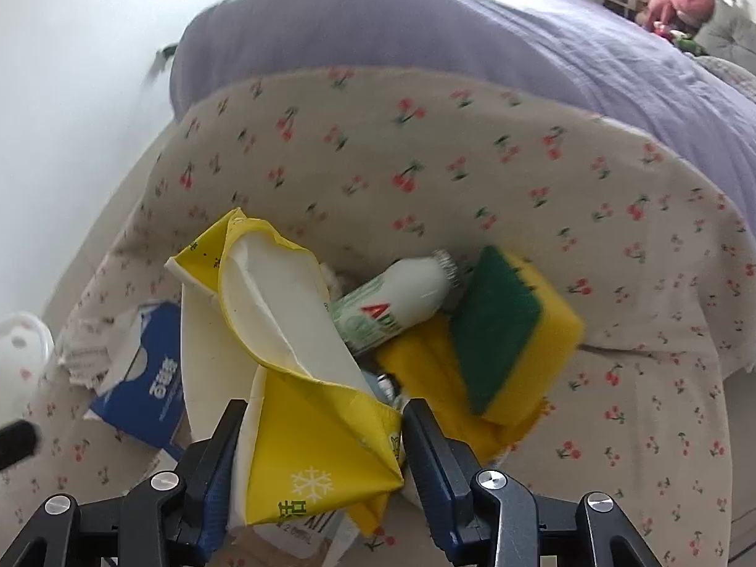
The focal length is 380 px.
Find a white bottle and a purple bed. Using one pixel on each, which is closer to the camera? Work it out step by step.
White bottle: at (394, 304), depth: about 20.3 cm
Purple bed: at (450, 33), depth: about 17.0 cm
Compare the depths: 17.0 < 20.3
Closer to the camera: purple bed
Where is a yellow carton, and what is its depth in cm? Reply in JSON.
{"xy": [308, 434], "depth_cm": 9.4}
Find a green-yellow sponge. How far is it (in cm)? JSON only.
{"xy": [505, 335], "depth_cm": 14.7}
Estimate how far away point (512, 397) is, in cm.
14.5
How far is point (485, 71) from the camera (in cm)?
17.2
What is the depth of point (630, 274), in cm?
18.8
